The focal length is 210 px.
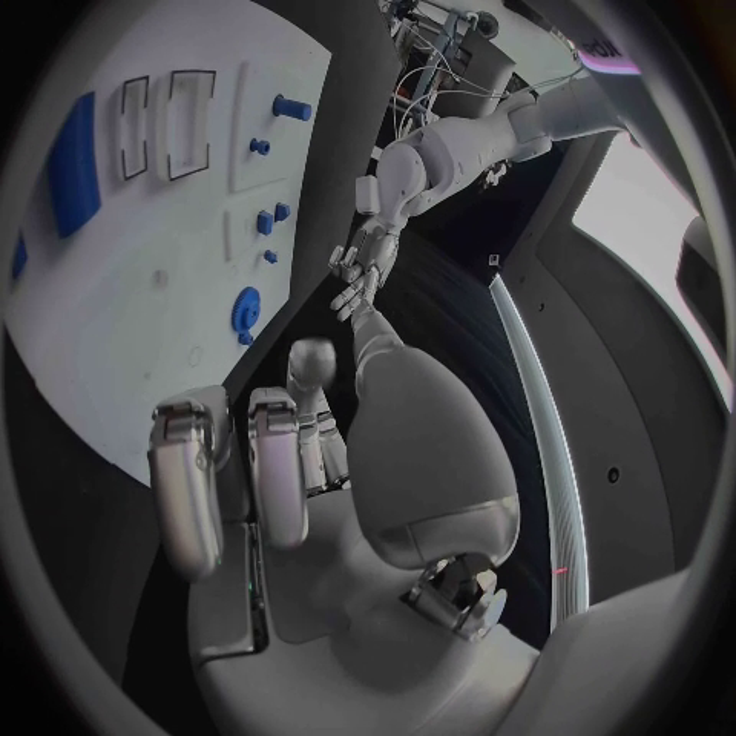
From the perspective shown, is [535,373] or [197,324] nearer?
[197,324]

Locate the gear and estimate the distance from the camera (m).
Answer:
(244, 315), 0.291 m

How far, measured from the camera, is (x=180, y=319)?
0.170 metres

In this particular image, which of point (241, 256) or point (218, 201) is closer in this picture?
point (218, 201)

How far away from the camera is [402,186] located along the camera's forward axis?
0.911ft

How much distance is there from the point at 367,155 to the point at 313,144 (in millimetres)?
364

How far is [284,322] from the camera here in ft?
1.715

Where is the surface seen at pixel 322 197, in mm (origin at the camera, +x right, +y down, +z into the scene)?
(-93, -314, 409)

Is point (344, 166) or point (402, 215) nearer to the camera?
point (402, 215)

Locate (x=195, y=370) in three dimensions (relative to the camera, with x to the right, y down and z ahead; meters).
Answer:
(-0.224, 0.003, 0.223)

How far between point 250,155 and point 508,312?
278.8 centimetres

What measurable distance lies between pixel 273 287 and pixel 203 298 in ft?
0.629

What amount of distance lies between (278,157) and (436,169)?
257 millimetres

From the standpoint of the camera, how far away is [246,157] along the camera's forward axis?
15.8 cm

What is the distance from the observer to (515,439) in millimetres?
1093

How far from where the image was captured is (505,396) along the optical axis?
1.304 m

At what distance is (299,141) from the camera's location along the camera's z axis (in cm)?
22.8

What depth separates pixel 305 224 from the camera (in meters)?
0.399
